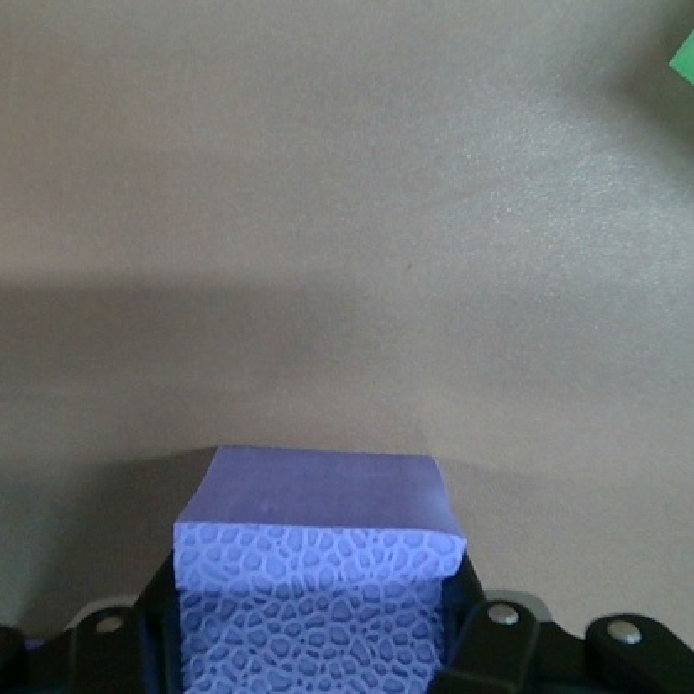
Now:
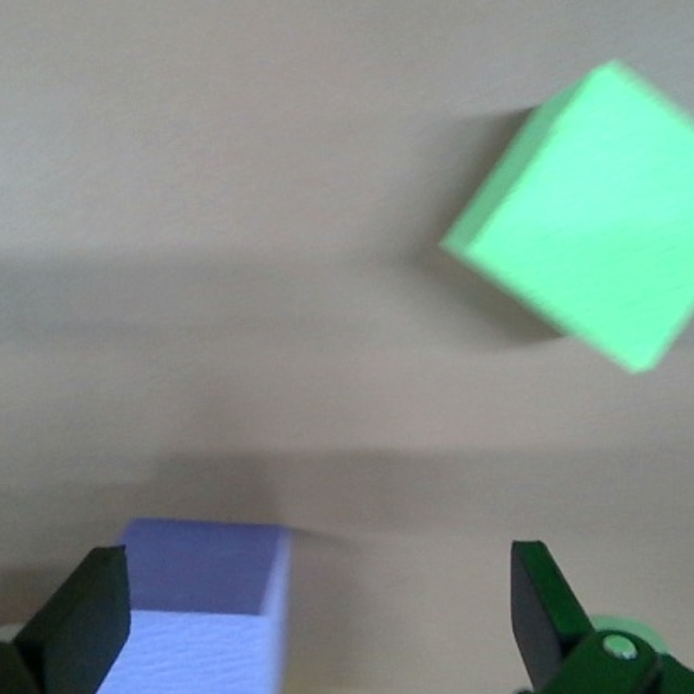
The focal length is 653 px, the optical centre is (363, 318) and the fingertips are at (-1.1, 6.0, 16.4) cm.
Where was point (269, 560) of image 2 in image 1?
[429, 482]
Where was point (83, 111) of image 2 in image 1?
out of view
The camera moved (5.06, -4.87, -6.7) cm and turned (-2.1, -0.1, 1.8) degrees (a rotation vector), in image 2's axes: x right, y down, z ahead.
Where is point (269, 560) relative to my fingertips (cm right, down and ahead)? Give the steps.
In image 1: (429, 482)
Lens distortion: small
With the camera's turn undone = (429, 482) rotated by (2.1, 0.1, -1.8) degrees = (434, 455)
Shift in x = 434 - 269 = 165 px
Pixels from centre = 434 - 363 = 71 px
Depth = (focal length * move right - pixels from centre * move ahead) / shift = (653 * 5.06 - 71 * (-6.7)) / 165 = (3304.18 - (-475.7)) / 165 = 3779.88 / 165 = 22.9 cm
Right of the camera = (x - centre x) * depth / focal length = (269 - 363) * 22.9 / 653 = -3.3 cm
Down from the camera = (y - centre y) * depth / focal length = (560 - 318) * 22.9 / 653 = 8.5 cm
Offset = (right, down, depth) - fingertips = (-3.3, 8.5, 22.9) - (-1.1, 6.0, 16.4) = (-2.2, 2.5, 6.5) cm
Would the fingertips close on that exact spot? no
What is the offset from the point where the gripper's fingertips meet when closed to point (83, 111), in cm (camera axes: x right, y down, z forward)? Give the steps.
In image 1: out of view, so can't triangulate
Depth by eye ≈ 22.7 cm
Right of the camera = (x - centre x) * depth / focal length = (83 - 363) * 22.7 / 653 = -9.7 cm
Down from the camera = (y - centre y) * depth / focal length = (111 - 318) * 22.7 / 653 = -7.2 cm
Offset = (right, down, depth) - fingertips = (-9.7, -7.2, 22.7) - (-1.1, 6.0, 16.4) = (-8.6, -13.2, 6.3) cm
Would the fingertips close on that exact spot? no
